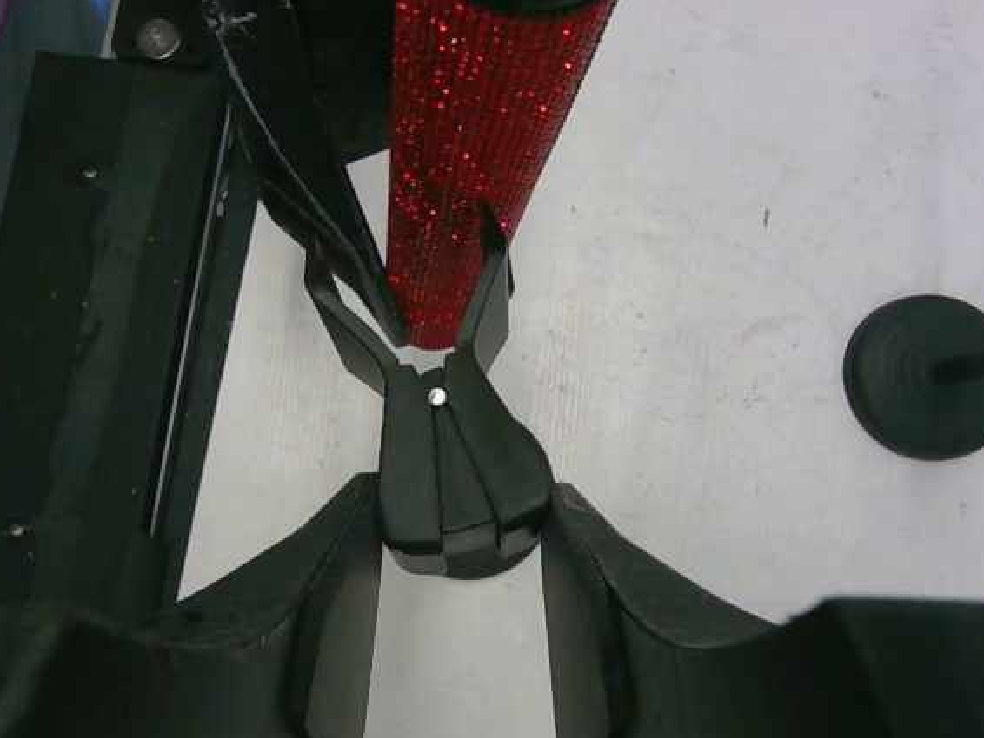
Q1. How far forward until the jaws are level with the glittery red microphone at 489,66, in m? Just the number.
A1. 0.058

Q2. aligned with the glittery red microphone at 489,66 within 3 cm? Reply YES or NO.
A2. NO.

